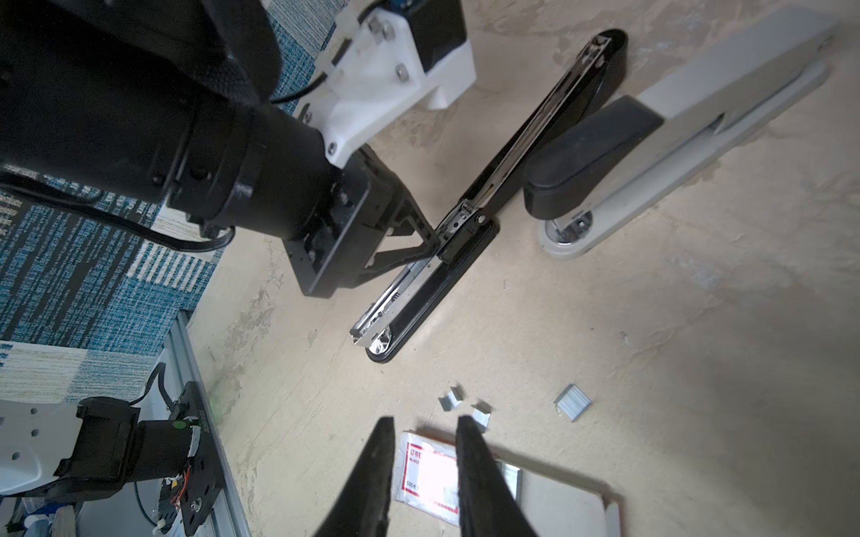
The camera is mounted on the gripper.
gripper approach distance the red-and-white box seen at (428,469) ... 59 mm
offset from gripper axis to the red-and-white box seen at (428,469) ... right by 4 mm / down by 113 mm
